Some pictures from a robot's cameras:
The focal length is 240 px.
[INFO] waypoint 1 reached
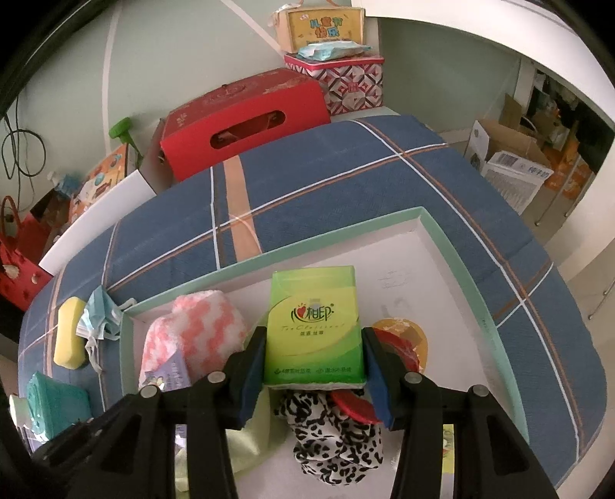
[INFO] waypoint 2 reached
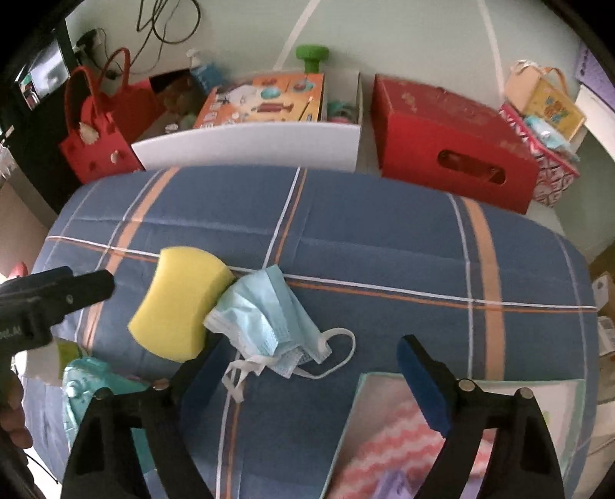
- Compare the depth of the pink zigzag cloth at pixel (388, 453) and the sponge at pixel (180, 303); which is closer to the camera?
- The pink zigzag cloth.
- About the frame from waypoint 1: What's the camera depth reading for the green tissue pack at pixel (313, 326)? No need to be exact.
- 0.11 meters.
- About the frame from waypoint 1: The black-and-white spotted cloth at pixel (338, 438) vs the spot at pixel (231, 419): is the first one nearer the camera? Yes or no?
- No.
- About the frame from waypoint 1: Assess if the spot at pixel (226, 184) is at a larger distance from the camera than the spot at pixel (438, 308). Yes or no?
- Yes.
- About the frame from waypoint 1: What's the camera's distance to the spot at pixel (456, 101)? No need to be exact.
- 0.74 meters.
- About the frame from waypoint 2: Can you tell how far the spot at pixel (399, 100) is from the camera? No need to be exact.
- 0.30 meters.
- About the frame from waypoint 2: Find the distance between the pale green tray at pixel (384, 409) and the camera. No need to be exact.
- 0.14 meters.
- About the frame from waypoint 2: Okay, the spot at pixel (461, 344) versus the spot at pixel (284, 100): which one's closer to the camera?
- The spot at pixel (461, 344).
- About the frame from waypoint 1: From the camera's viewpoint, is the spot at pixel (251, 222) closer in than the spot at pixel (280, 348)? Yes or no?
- No.
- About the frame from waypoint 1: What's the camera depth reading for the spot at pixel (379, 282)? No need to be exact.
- 0.18 meters.
